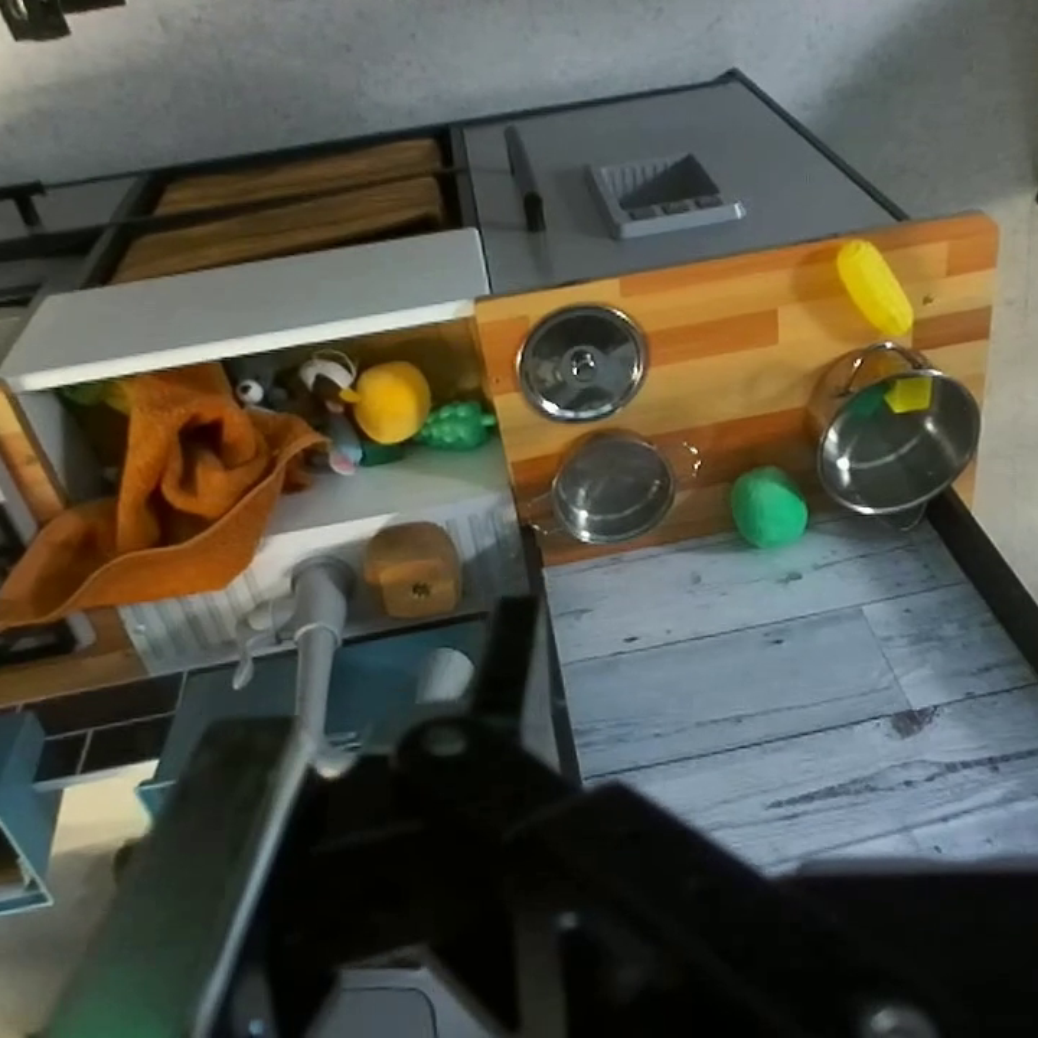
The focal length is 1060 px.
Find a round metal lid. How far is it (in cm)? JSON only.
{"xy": [583, 358], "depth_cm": 77.5}
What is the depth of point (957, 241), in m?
0.776
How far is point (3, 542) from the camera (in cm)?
79.2
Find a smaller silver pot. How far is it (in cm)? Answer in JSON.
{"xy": [614, 480], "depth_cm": 82.7}
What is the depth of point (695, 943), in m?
0.078
